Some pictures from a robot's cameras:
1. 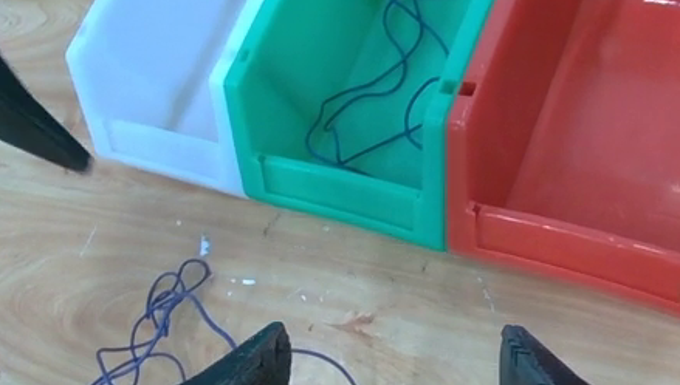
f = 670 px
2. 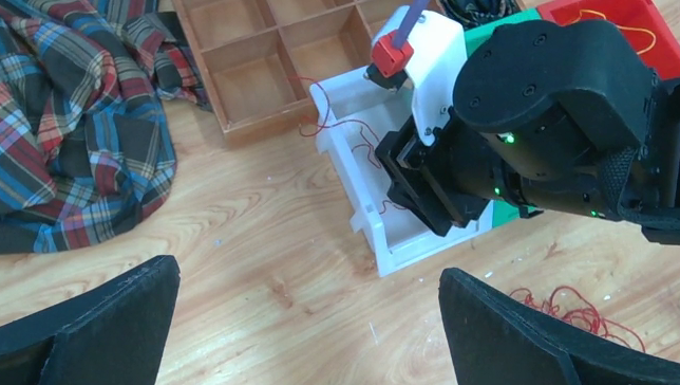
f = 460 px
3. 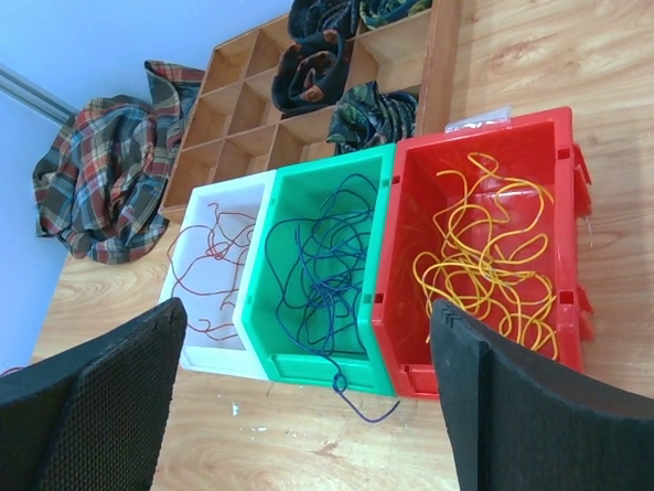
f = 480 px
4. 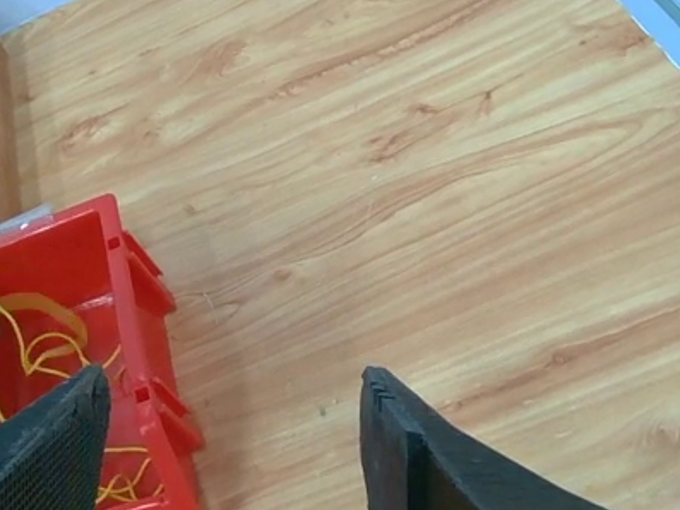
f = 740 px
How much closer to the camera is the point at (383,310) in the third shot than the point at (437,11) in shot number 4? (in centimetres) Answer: 20.9
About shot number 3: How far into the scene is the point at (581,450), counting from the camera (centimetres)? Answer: 6.1
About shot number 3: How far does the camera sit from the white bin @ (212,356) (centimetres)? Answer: 44.4
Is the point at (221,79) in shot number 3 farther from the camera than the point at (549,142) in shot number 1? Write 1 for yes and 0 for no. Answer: 1
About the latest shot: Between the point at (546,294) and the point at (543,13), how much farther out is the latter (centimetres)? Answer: 9.7
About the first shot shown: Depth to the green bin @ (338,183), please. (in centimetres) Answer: 33.1
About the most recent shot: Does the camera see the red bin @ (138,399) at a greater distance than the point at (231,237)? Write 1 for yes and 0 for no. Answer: 0
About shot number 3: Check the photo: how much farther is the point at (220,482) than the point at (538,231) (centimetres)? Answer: 8.6
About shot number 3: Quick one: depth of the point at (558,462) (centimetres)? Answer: 6.7
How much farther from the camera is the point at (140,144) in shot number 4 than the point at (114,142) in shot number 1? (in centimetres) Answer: 8.8
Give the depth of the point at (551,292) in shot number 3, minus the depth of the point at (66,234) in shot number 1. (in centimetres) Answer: -14.5
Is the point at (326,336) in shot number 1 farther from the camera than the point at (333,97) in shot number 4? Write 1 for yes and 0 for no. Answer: 0
